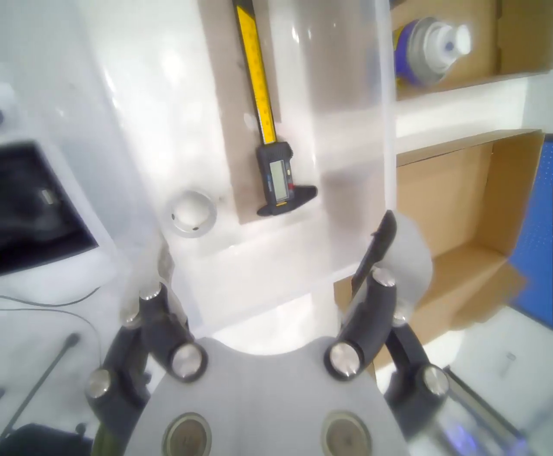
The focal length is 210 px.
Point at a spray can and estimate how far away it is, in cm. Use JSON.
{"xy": [428, 51], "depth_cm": 11.7}
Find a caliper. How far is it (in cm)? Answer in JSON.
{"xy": [270, 142], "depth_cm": 20.1}
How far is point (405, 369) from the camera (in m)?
0.070
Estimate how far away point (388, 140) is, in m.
0.138
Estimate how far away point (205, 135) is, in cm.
19.2
